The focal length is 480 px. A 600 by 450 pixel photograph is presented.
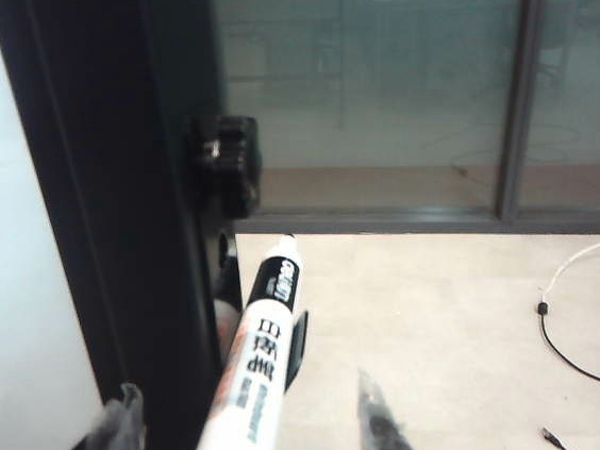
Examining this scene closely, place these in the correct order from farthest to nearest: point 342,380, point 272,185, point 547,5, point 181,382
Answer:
1. point 272,185
2. point 547,5
3. point 342,380
4. point 181,382

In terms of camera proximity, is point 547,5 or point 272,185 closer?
point 547,5

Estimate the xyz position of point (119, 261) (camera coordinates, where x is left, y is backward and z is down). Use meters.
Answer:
(0.036, -0.098, 0.007)

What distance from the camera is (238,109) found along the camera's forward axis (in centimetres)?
172.8

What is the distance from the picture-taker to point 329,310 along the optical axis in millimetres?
1480

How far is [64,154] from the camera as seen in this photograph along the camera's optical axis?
3.52 inches

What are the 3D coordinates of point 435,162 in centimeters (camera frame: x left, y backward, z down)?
(-50.3, -179.8, -23.3)

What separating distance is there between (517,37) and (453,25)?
0.707ft

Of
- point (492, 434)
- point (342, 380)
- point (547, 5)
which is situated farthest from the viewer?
point (547, 5)

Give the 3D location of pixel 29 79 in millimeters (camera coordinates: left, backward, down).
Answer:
(49, -87, -26)

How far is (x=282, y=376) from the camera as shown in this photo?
0.378ft

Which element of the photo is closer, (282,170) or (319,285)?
(319,285)

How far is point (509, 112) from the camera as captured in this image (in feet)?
5.55

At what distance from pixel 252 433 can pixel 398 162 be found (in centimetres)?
177.0

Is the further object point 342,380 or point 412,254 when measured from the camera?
point 412,254

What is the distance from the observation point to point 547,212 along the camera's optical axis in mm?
1861

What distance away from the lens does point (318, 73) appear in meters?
1.67

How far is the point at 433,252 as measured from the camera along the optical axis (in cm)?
176.5

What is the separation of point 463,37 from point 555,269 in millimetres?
839

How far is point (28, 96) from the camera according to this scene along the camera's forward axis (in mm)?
90

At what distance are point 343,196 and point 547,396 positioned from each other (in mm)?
971

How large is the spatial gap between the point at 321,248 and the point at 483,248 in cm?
59.3

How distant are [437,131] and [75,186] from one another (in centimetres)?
176.9
